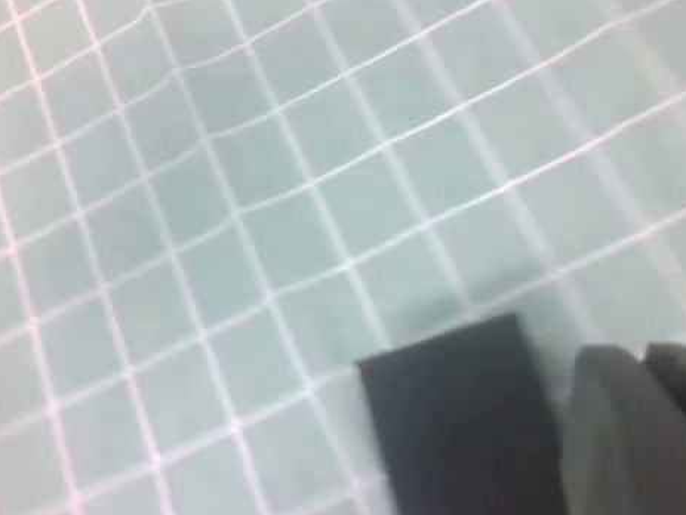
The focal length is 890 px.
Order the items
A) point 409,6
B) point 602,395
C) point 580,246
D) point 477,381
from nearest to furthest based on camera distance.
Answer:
point 602,395 < point 477,381 < point 580,246 < point 409,6

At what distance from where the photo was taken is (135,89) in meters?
0.483

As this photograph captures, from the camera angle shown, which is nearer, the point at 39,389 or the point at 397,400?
the point at 397,400

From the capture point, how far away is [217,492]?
390 millimetres

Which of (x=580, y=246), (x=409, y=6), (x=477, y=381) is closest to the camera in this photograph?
(x=477, y=381)

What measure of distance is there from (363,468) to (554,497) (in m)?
0.084

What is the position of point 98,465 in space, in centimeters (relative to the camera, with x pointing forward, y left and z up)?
(40.6, 11.2, -9.5)

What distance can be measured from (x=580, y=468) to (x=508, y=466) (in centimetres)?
22.4

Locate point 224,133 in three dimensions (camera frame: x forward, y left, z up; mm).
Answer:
(460, 62, 64)

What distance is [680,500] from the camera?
0.080 metres

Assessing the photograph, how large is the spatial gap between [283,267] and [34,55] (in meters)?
0.213

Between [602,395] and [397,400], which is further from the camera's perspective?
[397,400]

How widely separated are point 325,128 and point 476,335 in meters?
0.146

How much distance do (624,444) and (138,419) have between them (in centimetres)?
34.5

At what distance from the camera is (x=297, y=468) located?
1.268ft

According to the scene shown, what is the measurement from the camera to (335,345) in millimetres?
403

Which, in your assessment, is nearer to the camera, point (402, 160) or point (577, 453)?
point (577, 453)

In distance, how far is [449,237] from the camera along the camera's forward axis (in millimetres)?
411

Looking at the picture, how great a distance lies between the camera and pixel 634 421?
3.77 inches

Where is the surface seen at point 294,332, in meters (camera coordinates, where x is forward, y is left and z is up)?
(0.410, 0.023, -0.035)

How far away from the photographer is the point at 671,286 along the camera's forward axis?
0.382m

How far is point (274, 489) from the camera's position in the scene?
0.385m

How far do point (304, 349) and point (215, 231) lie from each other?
7.9 centimetres
